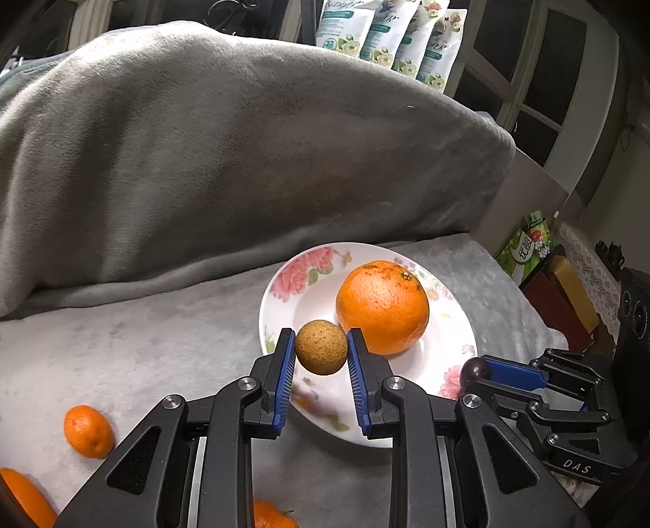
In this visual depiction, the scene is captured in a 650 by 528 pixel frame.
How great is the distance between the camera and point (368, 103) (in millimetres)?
168

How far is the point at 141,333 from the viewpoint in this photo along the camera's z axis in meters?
0.151

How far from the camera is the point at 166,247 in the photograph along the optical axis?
175mm

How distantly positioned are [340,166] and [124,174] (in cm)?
16.8

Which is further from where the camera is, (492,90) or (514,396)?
(492,90)

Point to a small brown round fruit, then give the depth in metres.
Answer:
[321,347], 0.105 metres

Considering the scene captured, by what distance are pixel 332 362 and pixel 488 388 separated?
0.101 m

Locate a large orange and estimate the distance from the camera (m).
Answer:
[382, 306], 0.159 m

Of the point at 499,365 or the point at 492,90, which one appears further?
the point at 492,90

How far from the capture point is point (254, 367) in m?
0.089

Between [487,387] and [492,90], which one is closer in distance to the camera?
[487,387]

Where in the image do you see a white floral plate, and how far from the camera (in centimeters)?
[449, 350], 18.6 centimeters

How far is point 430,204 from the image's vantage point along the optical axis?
0.292 metres

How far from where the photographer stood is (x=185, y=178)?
5.54 inches

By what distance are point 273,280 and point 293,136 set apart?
0.105m

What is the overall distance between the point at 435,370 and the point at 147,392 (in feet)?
0.718

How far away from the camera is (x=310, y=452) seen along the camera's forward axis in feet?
0.417

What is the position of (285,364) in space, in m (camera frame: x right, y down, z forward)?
(-0.015, 0.038, 0.091)

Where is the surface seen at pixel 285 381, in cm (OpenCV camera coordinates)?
(-1.4, 4.2, 8.2)

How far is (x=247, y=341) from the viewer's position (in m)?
0.175

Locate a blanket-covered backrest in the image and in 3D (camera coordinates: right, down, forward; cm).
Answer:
(204, 154), at (-7.6, -7.0, 13.5)
